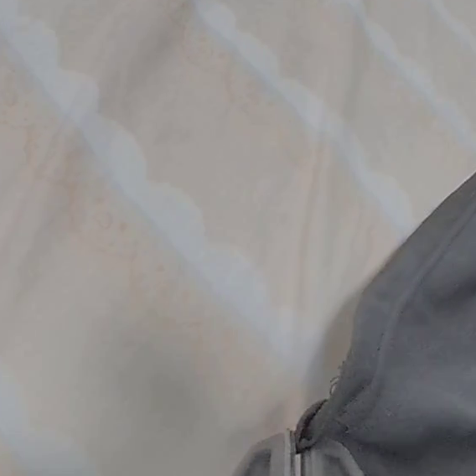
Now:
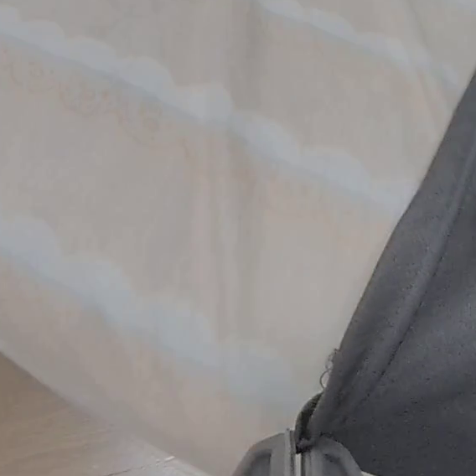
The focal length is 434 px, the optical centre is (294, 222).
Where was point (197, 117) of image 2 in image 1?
[57, 106]
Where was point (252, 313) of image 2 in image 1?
[12, 334]
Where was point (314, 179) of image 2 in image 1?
[141, 218]
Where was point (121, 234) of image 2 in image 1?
out of view
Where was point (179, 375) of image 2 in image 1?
out of view
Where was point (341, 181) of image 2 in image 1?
[169, 231]
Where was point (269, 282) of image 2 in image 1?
[42, 310]
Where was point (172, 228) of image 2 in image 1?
out of view
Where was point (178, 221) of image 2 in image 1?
out of view
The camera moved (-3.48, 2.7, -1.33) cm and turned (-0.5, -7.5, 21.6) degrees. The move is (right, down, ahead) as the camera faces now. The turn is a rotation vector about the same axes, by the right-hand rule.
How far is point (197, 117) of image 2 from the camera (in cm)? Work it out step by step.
Same point in image 1: (57, 106)
Lens distortion: too large to triangulate
Depth by eye ~ 15.4 cm
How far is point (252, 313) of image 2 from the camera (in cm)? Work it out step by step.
Same point in image 1: (12, 334)
Lens distortion: too large to triangulate
Depth by eye ~ 12.8 cm
